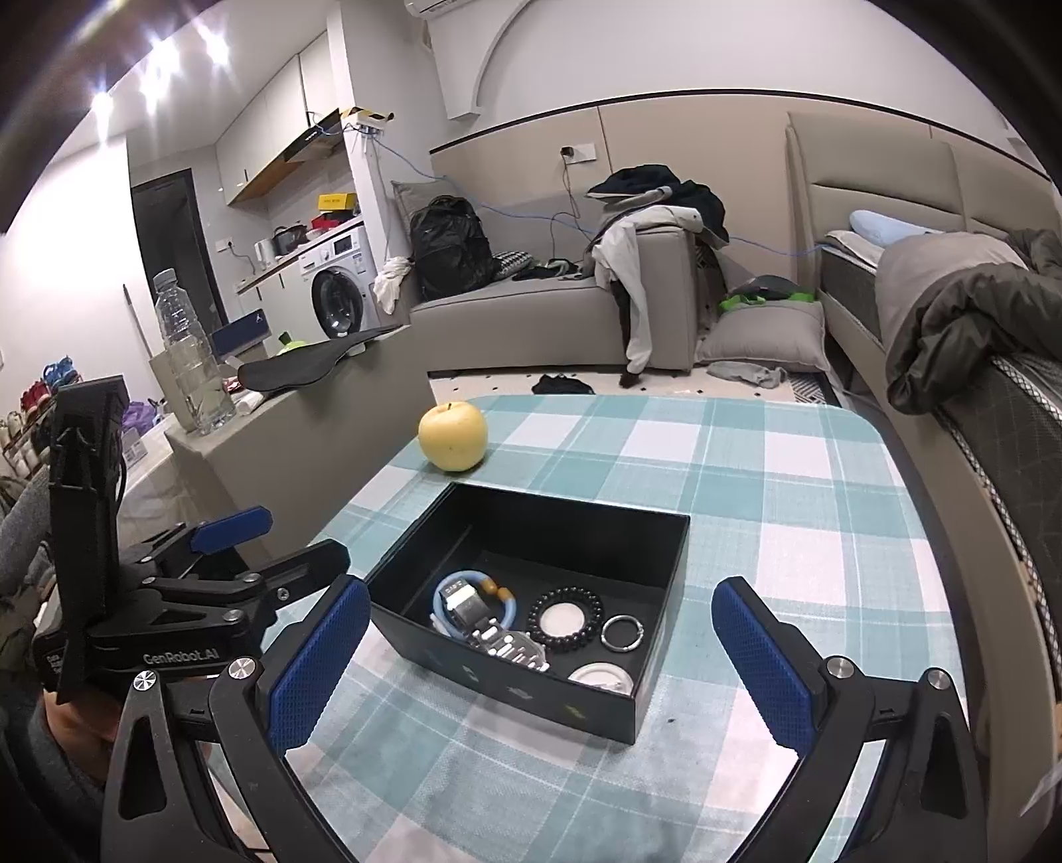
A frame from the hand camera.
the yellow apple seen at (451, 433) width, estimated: 0.07 m.
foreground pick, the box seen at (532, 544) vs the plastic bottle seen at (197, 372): The box.
